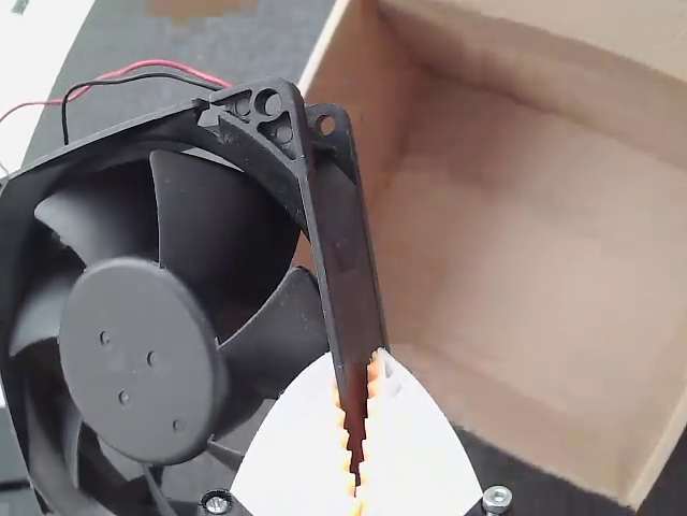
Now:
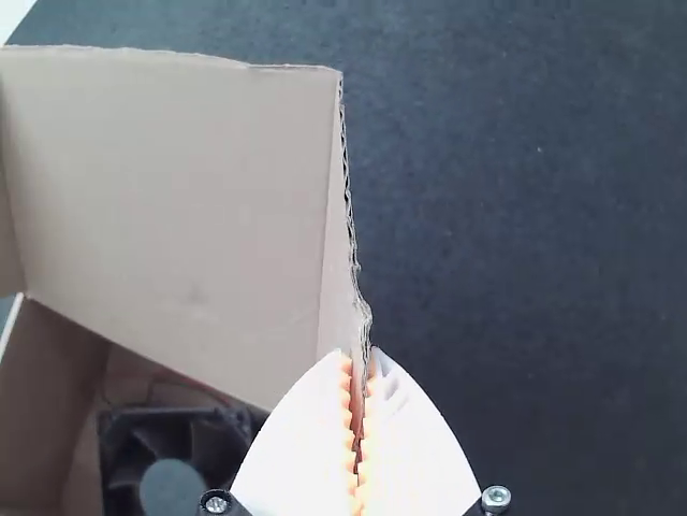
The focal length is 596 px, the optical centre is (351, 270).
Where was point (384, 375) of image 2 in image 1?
moved
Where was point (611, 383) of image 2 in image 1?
out of view
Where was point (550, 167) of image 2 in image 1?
out of view
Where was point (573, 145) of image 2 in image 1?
out of view
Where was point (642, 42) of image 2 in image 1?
out of view
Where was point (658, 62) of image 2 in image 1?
out of view
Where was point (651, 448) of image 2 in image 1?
out of view
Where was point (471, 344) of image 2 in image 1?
out of view
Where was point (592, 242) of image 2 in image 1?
out of view
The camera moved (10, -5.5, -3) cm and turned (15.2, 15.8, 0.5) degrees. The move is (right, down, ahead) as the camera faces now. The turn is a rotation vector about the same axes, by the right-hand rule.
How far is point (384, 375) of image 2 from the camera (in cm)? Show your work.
In image 1: it moved, so can't triangulate
Depth ≈ 14.2 cm
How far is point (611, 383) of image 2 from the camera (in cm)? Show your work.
In image 1: out of view, so can't triangulate
Depth ≈ 28.0 cm
